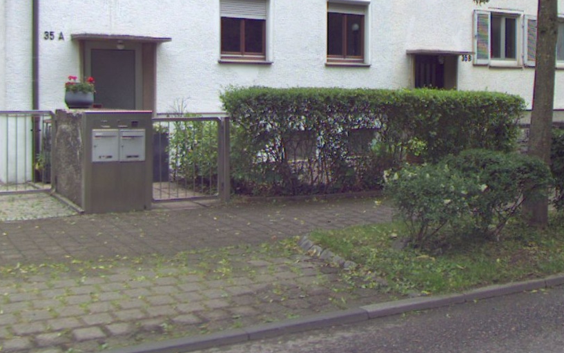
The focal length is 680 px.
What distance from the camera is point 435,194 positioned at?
19.9ft

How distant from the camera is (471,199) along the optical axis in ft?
21.4

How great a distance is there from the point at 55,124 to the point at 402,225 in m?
4.95

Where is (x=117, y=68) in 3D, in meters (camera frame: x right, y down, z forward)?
(-2.91, -1.81, 11.69)

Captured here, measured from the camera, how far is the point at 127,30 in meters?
11.4

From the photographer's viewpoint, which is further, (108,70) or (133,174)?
(108,70)

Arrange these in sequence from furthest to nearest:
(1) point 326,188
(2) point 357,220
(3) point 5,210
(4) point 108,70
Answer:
1. (4) point 108,70
2. (1) point 326,188
3. (3) point 5,210
4. (2) point 357,220

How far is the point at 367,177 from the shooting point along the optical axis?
427 inches

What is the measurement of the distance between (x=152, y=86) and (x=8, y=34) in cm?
254

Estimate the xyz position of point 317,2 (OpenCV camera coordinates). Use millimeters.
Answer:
(717, -3359, 13459)

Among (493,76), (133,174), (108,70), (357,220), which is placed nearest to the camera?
(357,220)

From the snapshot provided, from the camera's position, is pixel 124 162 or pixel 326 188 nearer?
pixel 124 162

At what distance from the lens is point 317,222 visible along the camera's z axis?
26.6 feet

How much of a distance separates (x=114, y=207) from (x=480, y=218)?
435cm

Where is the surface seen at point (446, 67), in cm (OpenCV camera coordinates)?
(375, -240, 1555)

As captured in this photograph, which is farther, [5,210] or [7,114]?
[7,114]

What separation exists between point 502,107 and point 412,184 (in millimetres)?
6457

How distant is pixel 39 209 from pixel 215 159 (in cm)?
242

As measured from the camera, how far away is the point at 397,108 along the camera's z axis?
425 inches

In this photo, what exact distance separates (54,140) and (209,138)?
7.21 feet

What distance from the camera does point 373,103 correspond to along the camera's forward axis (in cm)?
1047

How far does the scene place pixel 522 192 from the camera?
6963mm

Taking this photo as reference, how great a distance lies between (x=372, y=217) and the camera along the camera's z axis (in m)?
8.48
